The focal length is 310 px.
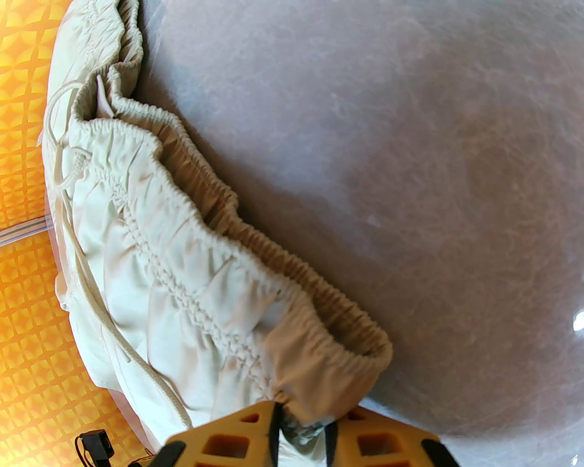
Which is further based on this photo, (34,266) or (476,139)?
(34,266)

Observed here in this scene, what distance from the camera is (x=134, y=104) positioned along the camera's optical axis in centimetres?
11.5

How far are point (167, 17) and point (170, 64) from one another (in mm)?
31

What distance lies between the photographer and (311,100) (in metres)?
0.073

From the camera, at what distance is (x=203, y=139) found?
4.17 inches

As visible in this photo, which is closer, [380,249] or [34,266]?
[380,249]

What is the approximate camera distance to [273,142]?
8.5 cm

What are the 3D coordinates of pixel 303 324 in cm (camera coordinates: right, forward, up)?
(0.3, 7.6, -1.9)

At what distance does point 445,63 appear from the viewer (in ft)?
0.163

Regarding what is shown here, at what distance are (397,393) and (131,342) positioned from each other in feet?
0.513

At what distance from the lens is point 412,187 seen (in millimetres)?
63

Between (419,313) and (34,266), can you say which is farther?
(34,266)

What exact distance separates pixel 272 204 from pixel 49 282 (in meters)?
0.882

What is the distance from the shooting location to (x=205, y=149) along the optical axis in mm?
106

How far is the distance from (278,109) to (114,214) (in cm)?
11.1

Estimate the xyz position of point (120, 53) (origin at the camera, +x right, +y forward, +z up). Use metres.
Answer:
(-0.100, 0.126, 0.114)

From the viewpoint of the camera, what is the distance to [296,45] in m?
0.071
